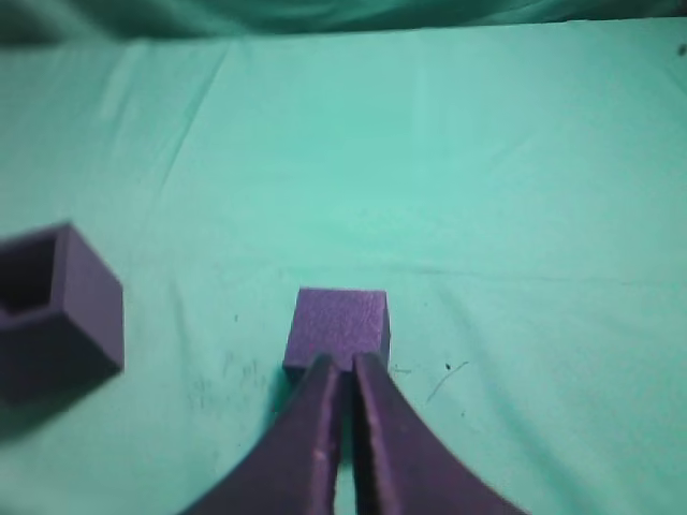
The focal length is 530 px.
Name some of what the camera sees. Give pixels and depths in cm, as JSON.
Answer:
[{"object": "cube block", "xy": [337, 322], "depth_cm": 31.7}]

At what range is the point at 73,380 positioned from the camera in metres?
0.369

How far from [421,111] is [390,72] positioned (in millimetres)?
81

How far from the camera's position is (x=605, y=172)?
44.2cm

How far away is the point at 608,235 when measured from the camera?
1.314ft

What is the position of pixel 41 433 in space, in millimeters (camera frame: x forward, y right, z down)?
(356, -205, 132)

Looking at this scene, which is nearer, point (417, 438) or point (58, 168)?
point (417, 438)

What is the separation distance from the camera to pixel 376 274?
0.406 metres

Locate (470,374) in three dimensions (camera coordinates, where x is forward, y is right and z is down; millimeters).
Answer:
(344, 81, 89)

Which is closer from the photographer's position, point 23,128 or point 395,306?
point 395,306

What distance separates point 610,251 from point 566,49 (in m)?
0.271

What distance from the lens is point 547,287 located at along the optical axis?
1.243ft

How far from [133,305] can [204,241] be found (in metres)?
0.076

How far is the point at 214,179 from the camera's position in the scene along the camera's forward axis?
504mm

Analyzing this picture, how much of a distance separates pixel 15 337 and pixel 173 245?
15.6 cm

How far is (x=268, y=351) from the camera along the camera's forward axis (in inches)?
14.73

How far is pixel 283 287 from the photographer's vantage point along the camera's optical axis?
0.409 m

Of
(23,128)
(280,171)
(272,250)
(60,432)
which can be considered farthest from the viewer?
(23,128)
